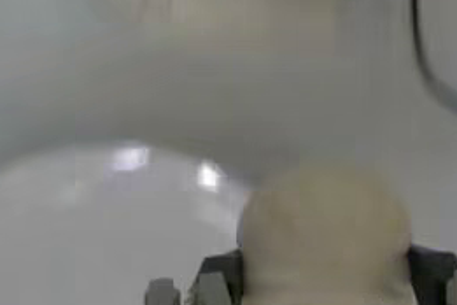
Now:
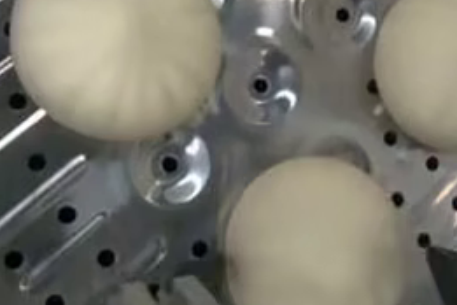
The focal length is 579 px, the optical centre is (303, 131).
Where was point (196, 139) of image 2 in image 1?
out of view
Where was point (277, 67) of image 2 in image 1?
out of view
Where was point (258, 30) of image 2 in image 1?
out of view
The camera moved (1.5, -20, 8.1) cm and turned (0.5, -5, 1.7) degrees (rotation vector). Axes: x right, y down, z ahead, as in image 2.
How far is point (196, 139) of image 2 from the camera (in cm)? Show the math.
Same point in image 1: out of view, so can't triangulate
Estimated depth ~ 23.9 cm
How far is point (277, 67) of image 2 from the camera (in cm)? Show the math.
Same point in image 1: out of view, so can't triangulate
Estimated depth ~ 24.9 cm
